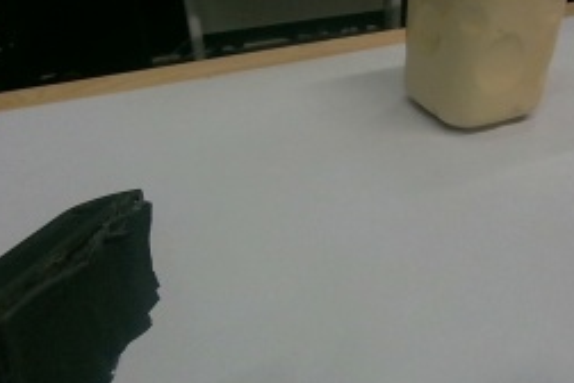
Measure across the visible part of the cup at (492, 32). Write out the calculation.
True size ≈ 10.0 cm
Edges: (405, 26), (557, 37)
Size in pixels = √((557 − 405)² + (37 − 26)²) = 152 px
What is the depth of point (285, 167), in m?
0.310
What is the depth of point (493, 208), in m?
0.274
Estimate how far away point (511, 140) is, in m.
0.336
